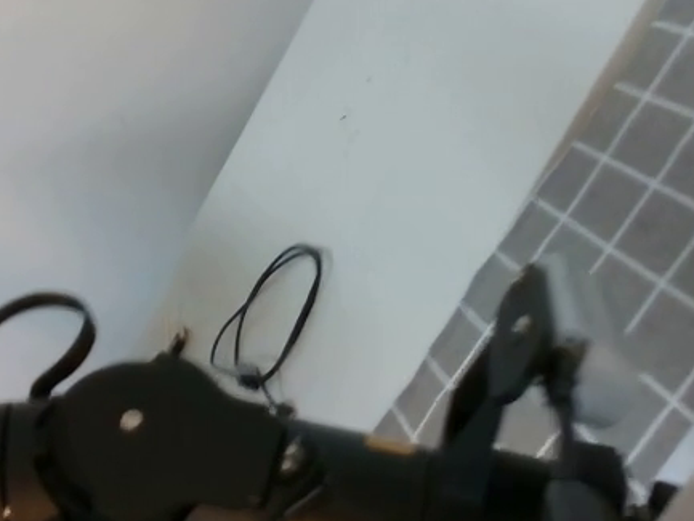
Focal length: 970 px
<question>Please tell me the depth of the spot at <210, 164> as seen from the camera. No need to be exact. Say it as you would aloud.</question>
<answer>one hundred thirty-three centimetres</answer>
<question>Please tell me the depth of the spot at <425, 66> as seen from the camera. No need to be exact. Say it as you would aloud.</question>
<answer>eighty-one centimetres</answer>
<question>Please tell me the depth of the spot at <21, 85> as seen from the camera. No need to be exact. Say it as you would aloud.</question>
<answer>one hundred twenty-one centimetres</answer>
